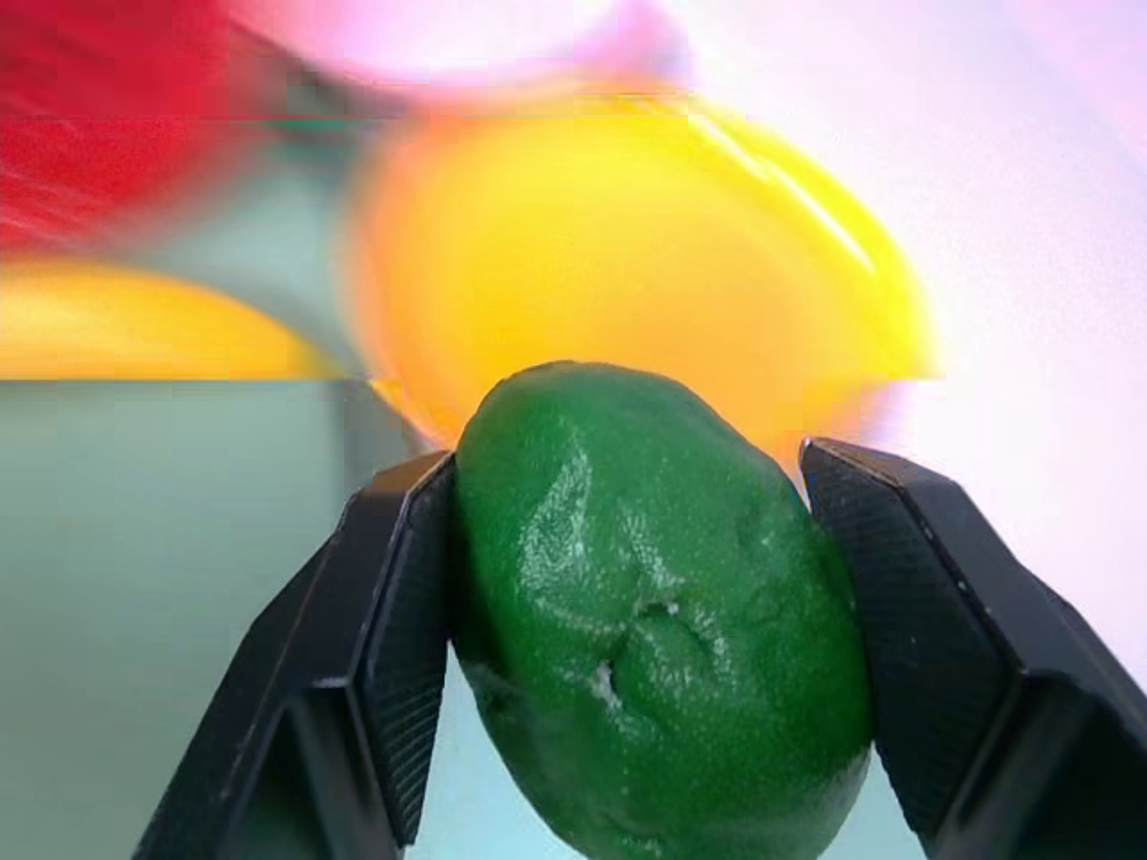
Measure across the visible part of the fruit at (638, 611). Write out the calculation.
Real size ≈ 4.4 cm
Opposite edges: (460, 616), (854, 607)
Size in pixels = √((854 - 460)² + (616 - 607)²) = 394 px
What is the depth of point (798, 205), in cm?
27.7
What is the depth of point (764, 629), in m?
0.070
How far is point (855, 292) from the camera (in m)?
0.259
